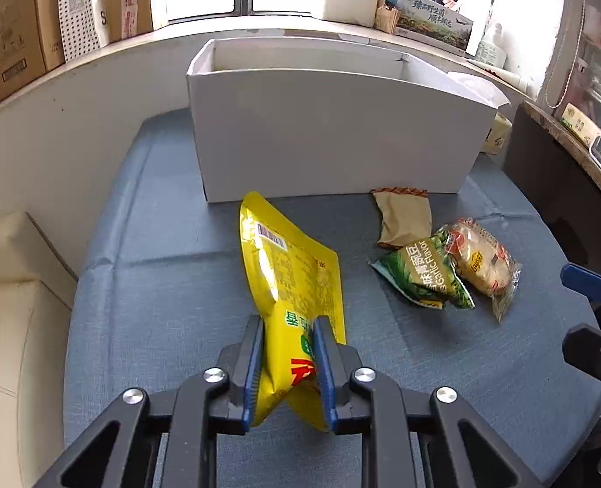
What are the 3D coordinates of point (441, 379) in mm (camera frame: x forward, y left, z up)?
(151, -98, -92)

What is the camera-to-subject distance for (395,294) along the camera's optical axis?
0.628ft

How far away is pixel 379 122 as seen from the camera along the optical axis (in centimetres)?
19.8

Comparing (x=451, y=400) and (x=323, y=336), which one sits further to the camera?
(x=323, y=336)

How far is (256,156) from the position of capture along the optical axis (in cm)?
20.6

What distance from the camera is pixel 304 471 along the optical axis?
11.1 centimetres

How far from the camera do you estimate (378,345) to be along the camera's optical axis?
0.17m

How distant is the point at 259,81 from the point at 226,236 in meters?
0.12

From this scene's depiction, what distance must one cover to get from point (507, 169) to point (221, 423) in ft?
3.01

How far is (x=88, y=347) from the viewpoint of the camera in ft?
0.45

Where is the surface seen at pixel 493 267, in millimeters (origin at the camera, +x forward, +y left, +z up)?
(191, -168, -19)

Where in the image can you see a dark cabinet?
(558, 187)

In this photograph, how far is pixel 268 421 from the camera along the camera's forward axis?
5.09 inches

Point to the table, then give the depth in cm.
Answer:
[162, 284], 17.8 cm

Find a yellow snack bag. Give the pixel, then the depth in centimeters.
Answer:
[290,275], 13.2 centimeters

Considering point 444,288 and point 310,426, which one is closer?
point 310,426

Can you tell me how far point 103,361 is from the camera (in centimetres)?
13.5

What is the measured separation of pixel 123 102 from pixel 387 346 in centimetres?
48.2

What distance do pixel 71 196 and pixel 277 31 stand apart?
0.51 metres

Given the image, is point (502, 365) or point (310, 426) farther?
point (502, 365)
